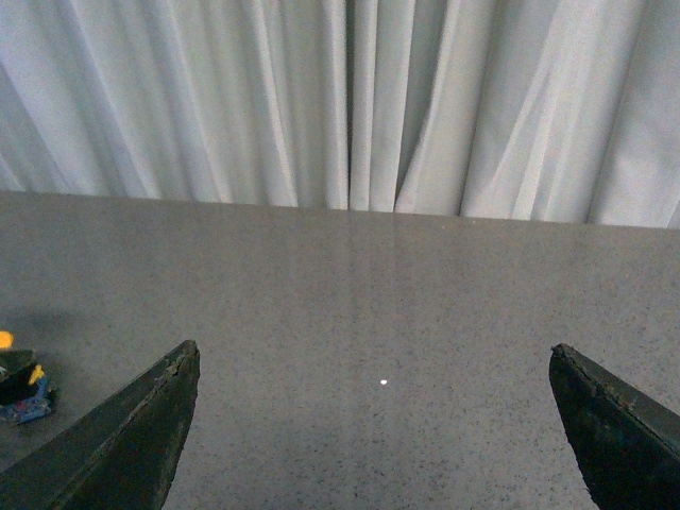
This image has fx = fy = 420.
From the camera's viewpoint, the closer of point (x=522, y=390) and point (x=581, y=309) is point (x=522, y=390).
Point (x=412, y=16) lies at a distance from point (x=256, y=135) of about 29 centimeters.
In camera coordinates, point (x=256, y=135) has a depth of 66 centimeters.
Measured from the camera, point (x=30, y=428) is 35 centimeters away.
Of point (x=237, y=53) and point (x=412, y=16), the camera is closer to point (x=412, y=16).
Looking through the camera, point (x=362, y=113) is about 58 centimeters away.
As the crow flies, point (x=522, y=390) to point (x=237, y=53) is 56 centimeters.
